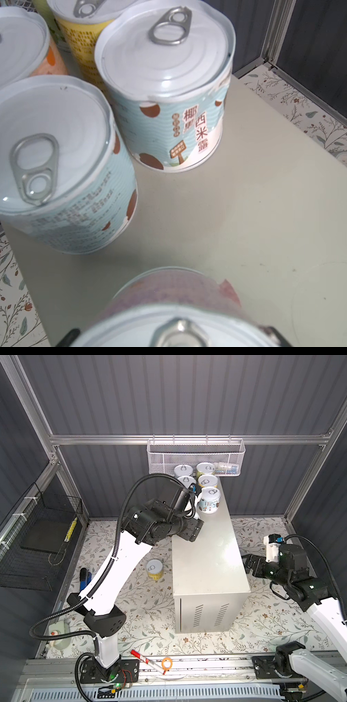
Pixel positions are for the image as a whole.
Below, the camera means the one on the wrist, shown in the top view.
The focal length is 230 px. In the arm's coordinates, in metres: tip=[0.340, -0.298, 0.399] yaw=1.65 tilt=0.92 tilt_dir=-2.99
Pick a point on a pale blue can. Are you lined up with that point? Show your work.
Pale blue can: pixel (40, 168)
Spot straight below the gripper: (176, 339)
Offset right in the image: about -0.054 m
Offset up in the image: about 0.064 m
Image right, in the arm's axes = (cos(yaw), sin(yaw)) = (cos(1.65), sin(1.65)) = (-0.079, 0.997)
Image up, in the arm's axes = (-sin(yaw), cos(yaw)) = (-0.997, -0.079)
Move = offset right * image right + offset up * image up = -0.054 * (-0.079, 0.997) + 0.064 * (-0.997, -0.079) = (-0.060, -0.059) m
New position = tip + move = (0.340, -0.298) + (-0.060, -0.059) = (0.280, -0.357) m
Length of the move = sqrt((-0.060)^2 + (-0.059)^2) = 0.084 m
Lined up (within 0.02 m)? 0.084 >= 0.02, so no
